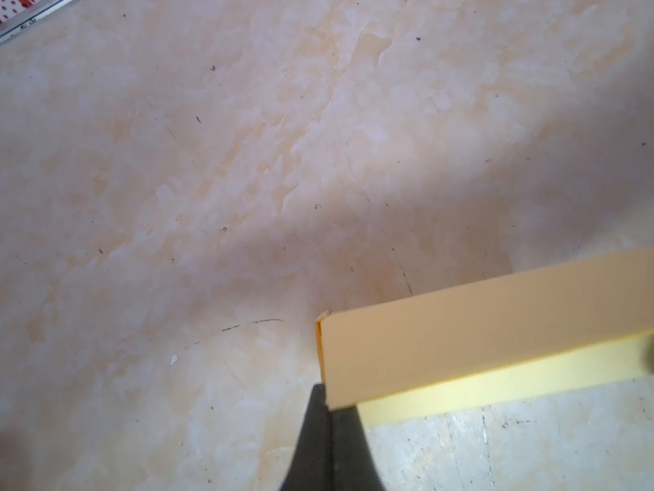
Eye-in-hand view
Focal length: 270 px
the camera and the surface at (129, 243) more than 10 centimetres apart? (yes/no)
yes
How far is the surface at (136, 255) from me, looking through this camera? Measure in centimetres.
roughly 22.6 centimetres
Estimate depth: the surface at (310, 59). Measure in centimetres.
roughly 24.8 centimetres
At what distance from the camera does the surface at (212, 156) appear? Measure in centimetres.
roughly 23.7 centimetres
The surface at (479, 474) to the surface at (274, 296), how far? Measure in centimetres.
roughly 19.0 centimetres
What depth would a depth sensor at the camera report for the surface at (274, 296)? Measure in centimetres.
roughly 21.8 centimetres
depth from camera for the surface at (479, 474)
Measure in centimetres.
roughly 19.7 centimetres
is the surface at (585, 388) closer than 8.2 centimetres to the camera
(yes/no)
no
